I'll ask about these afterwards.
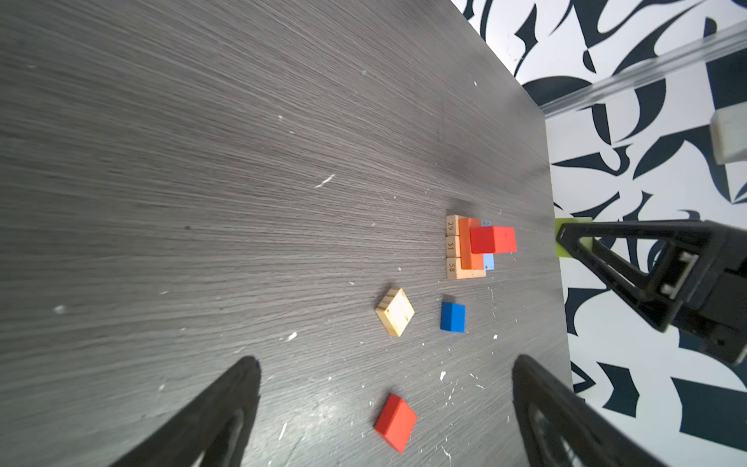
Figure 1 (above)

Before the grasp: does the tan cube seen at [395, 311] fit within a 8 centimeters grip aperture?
Yep.

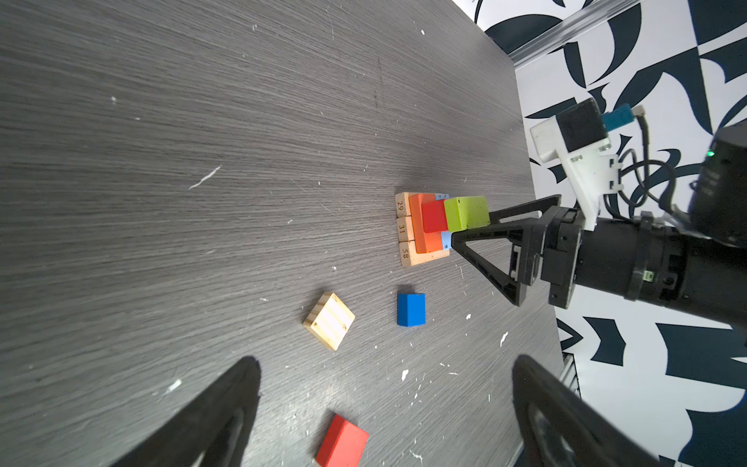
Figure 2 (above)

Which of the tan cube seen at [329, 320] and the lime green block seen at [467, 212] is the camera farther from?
The lime green block.

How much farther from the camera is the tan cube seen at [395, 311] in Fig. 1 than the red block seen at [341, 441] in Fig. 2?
4.6 centimeters.

